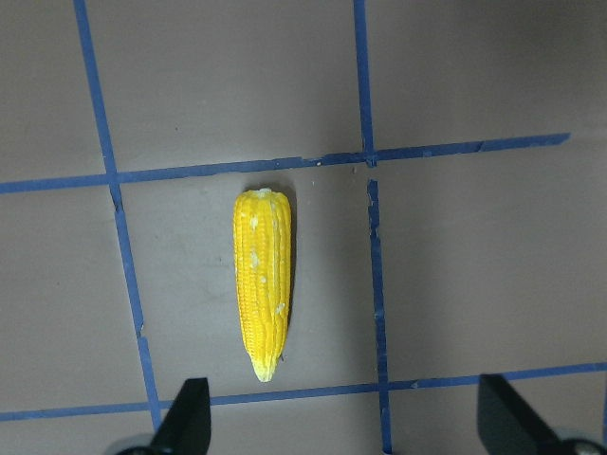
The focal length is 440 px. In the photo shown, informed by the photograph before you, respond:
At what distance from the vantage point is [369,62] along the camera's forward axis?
38.5 cm

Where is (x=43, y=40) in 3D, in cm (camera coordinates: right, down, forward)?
(-22.9, -16.1, 37.7)

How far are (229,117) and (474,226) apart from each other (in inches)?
9.93

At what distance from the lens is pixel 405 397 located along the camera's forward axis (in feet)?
1.533

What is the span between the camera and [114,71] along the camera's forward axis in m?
0.384

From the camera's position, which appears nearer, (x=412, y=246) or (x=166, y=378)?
(x=412, y=246)

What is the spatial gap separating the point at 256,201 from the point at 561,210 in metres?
0.290

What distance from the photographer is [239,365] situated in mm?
457

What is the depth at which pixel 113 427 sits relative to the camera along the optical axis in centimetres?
47.2

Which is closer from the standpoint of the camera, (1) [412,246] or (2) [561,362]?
(1) [412,246]

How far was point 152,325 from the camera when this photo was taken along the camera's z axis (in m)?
0.444

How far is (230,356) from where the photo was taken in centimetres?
45.4

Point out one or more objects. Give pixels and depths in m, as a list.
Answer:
- corn (264,284): 0.393 m

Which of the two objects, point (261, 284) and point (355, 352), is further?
point (355, 352)

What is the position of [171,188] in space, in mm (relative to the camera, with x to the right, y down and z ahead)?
(-128, -36, 410)

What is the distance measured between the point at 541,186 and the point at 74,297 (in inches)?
18.31

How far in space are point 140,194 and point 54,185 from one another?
80 mm

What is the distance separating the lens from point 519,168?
16.10 inches
